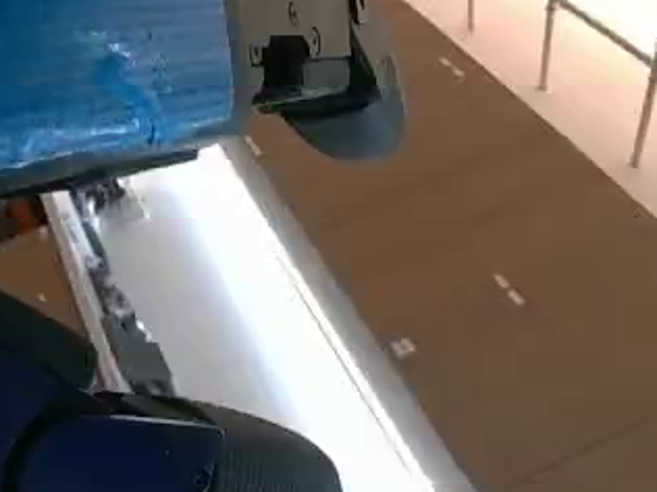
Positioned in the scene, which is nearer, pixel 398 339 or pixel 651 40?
pixel 398 339

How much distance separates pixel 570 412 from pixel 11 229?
5.893ft

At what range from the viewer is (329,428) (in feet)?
7.568

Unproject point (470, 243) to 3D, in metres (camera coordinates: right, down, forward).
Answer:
(0.438, -0.003, 2.609)

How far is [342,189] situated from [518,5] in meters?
1.504

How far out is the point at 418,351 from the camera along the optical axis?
2.381m

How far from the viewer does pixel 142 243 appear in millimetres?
2788

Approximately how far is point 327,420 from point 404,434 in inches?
9.17

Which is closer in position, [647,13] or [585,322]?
[585,322]

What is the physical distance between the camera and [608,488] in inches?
82.20

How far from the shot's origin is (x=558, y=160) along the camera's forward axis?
2.828 meters

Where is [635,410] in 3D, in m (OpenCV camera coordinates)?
(0.807, 0.438, 2.219)

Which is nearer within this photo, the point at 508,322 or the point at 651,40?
the point at 508,322

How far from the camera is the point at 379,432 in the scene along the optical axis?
2.282 meters

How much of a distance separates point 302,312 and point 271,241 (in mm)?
310

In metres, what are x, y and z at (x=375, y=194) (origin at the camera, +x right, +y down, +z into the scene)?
(0.150, -0.170, 2.766)

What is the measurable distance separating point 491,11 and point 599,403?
2.111 metres

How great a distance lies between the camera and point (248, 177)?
2.862 metres

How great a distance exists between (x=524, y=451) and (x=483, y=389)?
8.14 inches

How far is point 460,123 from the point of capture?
2.971 meters

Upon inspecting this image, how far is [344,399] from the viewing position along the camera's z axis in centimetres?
236.2
